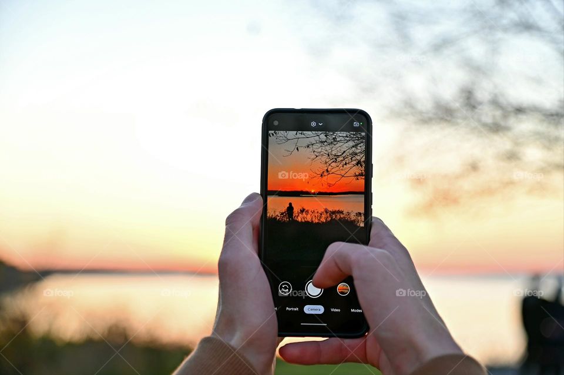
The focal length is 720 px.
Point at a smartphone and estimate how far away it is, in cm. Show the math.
Location: (314, 213)
Edges: (312, 334), (315, 110)
Apparent size = √((315 − 312)² + (334 − 110)²) = 224 px
True size ≈ 14.0 cm
Distance = focal length × true size / apparent size = 720 × 14.0 / 224 = 45.0 cm
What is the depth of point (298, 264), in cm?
44.5
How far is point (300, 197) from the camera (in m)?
0.452
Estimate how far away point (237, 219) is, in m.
0.427
